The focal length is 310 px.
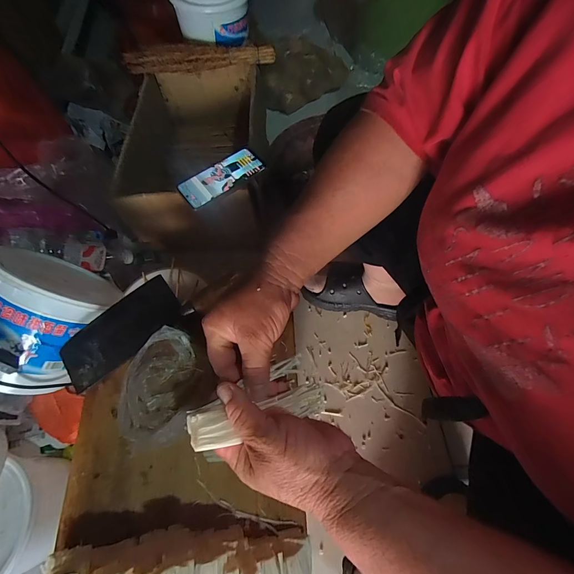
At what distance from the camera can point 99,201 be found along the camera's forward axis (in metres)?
0.695

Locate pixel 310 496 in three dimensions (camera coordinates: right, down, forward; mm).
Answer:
(16, 142, 213)

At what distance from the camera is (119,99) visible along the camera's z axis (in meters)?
1.025

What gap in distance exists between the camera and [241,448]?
0.813 feet

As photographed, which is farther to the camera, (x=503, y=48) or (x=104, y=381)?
(x=104, y=381)

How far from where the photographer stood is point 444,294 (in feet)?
0.795

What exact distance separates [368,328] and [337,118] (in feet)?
1.498

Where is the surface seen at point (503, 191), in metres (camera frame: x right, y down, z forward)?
(0.137, -0.060, 0.198)

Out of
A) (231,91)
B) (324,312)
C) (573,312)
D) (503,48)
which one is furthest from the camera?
(231,91)

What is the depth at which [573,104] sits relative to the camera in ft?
0.537

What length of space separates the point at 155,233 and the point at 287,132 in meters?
0.411

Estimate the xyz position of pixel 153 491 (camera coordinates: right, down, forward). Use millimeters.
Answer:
(-153, 233, 359)

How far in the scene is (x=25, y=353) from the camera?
16.98 inches

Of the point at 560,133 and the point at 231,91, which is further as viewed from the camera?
the point at 231,91

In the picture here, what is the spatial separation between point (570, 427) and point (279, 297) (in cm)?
19.9

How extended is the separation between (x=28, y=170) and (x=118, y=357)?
376mm

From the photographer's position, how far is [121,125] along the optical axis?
32.62 inches

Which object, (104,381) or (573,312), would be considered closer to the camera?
(573,312)

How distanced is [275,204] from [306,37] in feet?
1.583

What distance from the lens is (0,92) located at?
23.47 inches

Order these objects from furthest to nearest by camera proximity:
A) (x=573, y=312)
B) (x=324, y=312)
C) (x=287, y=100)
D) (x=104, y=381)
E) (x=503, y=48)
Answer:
(x=287, y=100) → (x=324, y=312) → (x=104, y=381) → (x=503, y=48) → (x=573, y=312)

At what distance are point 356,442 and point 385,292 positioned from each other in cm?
30.3

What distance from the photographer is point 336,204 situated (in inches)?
11.10
